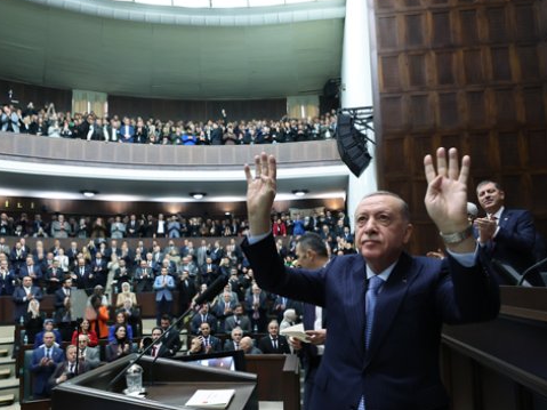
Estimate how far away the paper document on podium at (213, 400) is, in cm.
183.2
